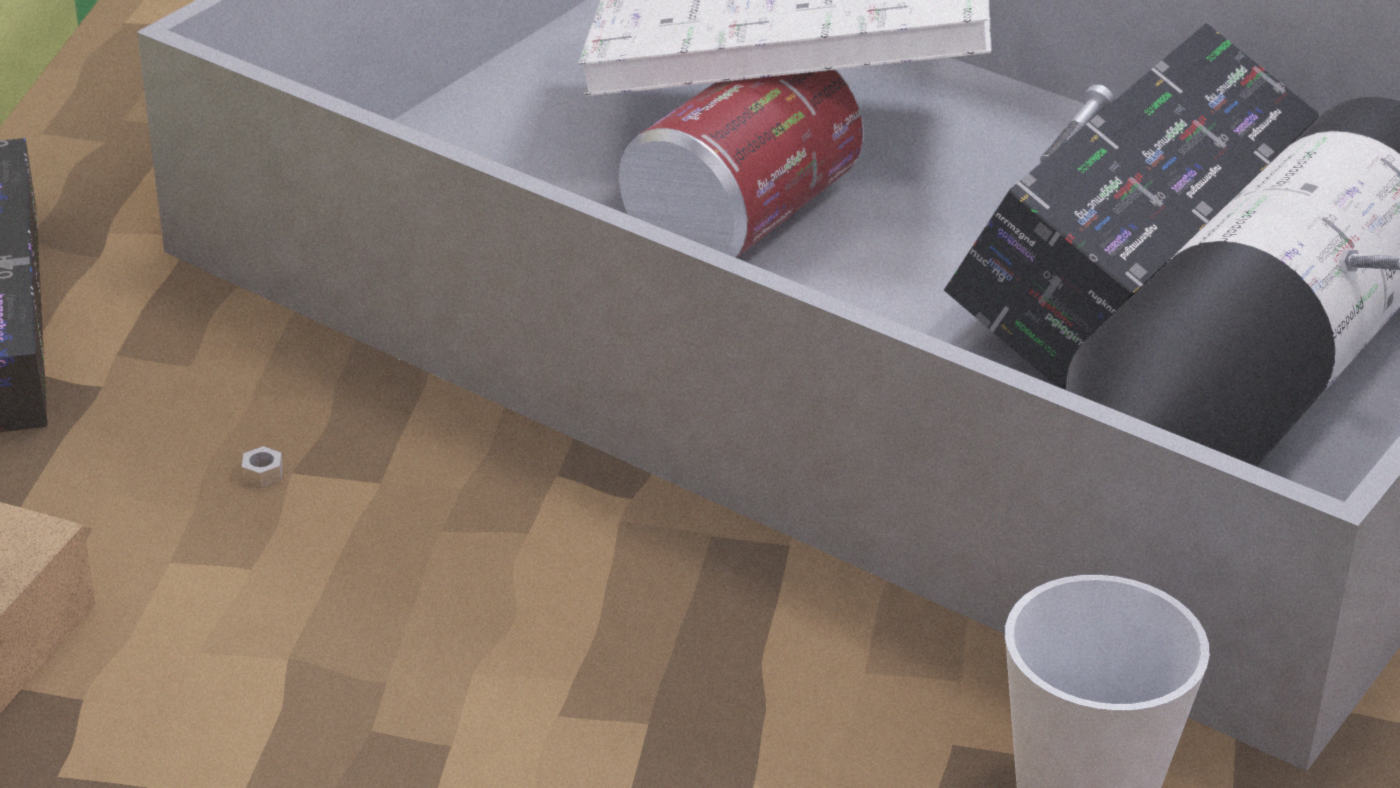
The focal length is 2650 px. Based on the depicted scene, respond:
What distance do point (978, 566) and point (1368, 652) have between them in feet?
0.505

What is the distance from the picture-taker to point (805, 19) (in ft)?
4.201

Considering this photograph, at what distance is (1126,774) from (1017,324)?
29.7 centimetres

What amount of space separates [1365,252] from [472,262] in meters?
0.389

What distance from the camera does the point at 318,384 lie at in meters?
1.197

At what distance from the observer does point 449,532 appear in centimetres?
111.4

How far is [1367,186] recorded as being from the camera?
3.876 ft

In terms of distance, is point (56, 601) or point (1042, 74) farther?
point (1042, 74)

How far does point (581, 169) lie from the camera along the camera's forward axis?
4.410 feet

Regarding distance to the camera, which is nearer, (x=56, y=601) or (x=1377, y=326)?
(x=56, y=601)

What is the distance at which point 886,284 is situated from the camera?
126.4 cm

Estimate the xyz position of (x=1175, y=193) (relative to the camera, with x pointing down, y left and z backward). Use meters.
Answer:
(-0.090, -0.215, -1.197)

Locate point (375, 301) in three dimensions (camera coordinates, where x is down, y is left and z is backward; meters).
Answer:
(-0.042, 0.147, -1.204)

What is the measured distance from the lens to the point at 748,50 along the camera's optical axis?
126.2cm

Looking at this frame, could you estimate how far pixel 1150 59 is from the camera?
1368mm

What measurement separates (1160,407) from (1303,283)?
0.105 metres
